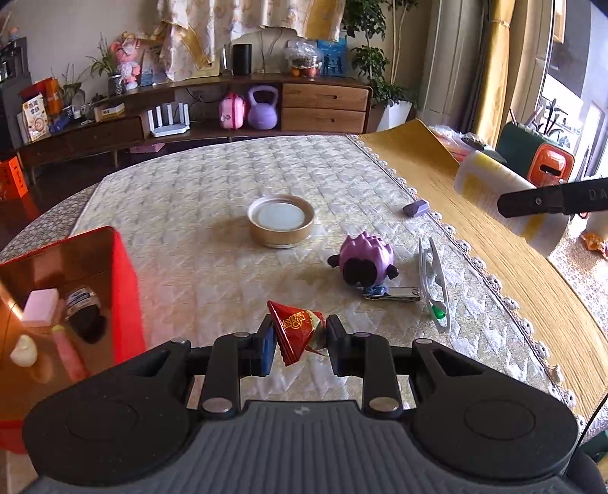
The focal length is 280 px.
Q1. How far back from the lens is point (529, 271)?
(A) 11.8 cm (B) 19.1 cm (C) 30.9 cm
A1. (C) 30.9 cm

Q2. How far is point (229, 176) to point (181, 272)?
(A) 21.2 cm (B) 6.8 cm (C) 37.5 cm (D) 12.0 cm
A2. (A) 21.2 cm

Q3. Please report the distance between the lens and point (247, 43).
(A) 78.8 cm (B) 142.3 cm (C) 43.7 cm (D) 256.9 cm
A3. (B) 142.3 cm

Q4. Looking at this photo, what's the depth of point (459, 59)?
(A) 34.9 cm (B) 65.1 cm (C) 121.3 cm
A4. (C) 121.3 cm

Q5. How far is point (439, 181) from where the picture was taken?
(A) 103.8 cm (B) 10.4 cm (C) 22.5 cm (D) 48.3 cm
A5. (D) 48.3 cm

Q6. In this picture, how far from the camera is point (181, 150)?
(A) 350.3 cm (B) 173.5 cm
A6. (B) 173.5 cm

